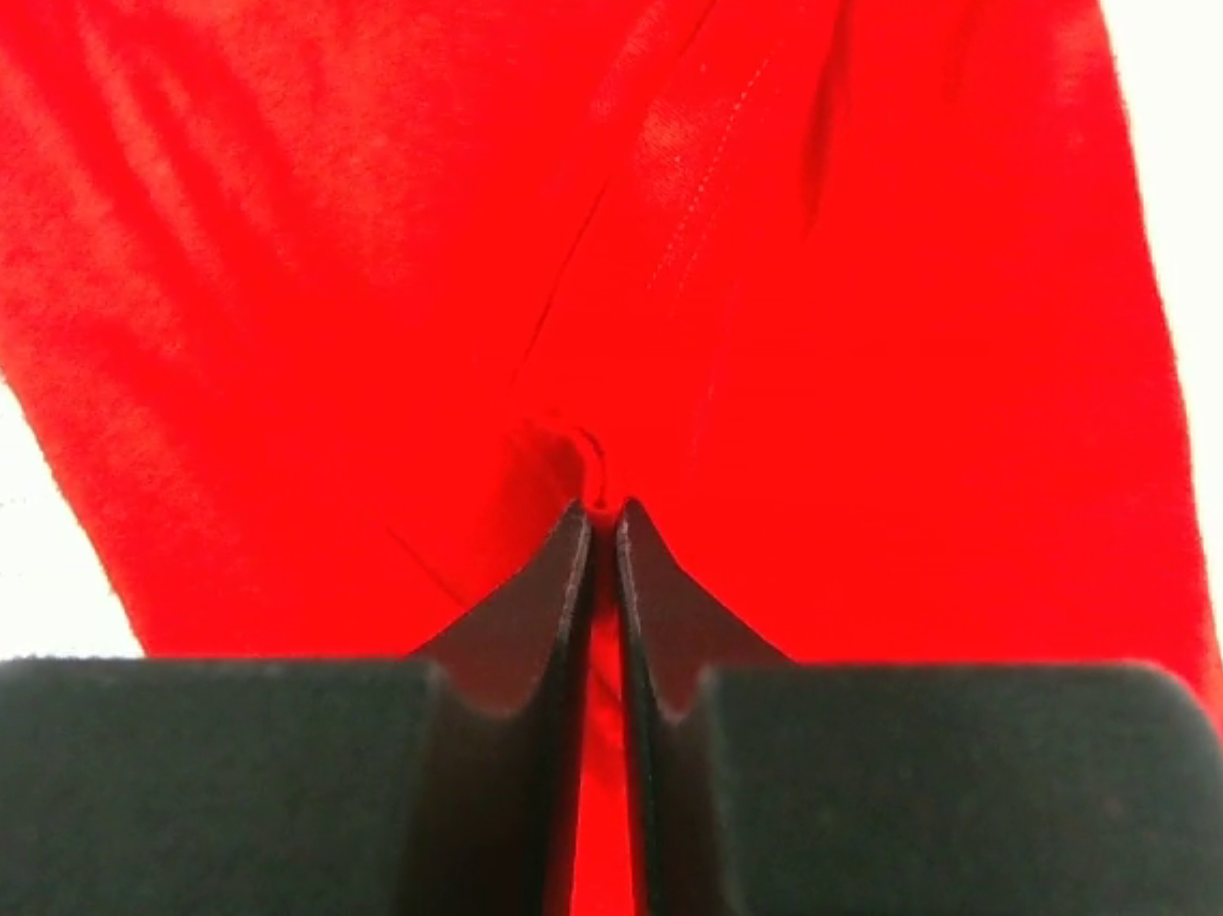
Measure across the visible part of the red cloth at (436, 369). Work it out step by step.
Physical size ≈ 24.4 cm
Edge pixels: (3, 369), (1172, 369)
Apparent size = 1172 - 3 = 1169 px
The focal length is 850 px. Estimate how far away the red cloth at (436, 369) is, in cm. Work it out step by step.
Distance = focal length × physical size / apparent size = 850 × 24.4 / 1169 = 17.7 cm
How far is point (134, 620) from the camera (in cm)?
17.8
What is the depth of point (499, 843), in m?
0.05
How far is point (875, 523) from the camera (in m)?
0.17
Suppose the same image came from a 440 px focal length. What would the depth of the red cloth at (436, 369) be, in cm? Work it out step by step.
Distance = focal length × physical size / apparent size = 440 × 24.4 / 1169 = 9.2 cm
